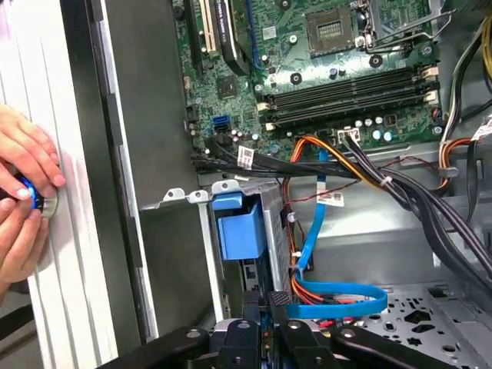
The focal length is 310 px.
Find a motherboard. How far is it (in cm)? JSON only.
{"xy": [279, 71], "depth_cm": 30.7}
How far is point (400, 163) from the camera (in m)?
0.289
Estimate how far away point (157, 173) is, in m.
0.238
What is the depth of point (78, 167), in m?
0.399
